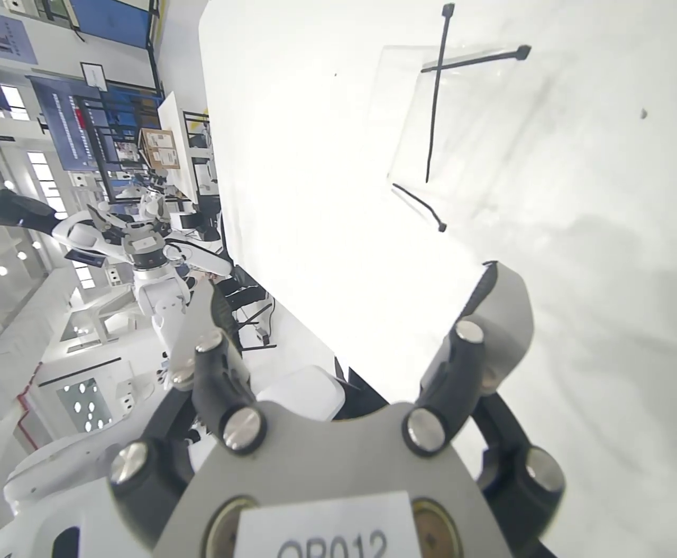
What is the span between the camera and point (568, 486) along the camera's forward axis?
16.4 cm

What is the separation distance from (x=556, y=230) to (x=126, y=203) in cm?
298.8

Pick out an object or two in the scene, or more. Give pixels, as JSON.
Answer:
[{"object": "clear sheet", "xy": [476, 158]}]

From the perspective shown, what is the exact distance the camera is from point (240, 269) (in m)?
2.028

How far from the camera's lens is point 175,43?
2937 millimetres

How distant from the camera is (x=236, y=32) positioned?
40.6 cm

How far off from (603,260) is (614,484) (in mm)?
141

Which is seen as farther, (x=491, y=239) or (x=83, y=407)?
(x=83, y=407)

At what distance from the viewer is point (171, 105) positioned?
1.389 meters

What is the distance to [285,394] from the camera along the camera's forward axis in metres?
0.561

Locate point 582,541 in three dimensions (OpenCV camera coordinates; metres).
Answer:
(0.168, 0.194, 0.163)

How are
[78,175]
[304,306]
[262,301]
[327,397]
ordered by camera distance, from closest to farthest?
[304,306], [327,397], [262,301], [78,175]

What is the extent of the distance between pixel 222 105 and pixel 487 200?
0.611 meters

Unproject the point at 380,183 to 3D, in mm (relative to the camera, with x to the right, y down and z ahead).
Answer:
(39, -83, 238)

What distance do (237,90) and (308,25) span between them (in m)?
0.257

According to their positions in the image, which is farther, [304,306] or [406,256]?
[304,306]

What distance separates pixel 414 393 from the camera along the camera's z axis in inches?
10.14

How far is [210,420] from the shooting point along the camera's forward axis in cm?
6.3
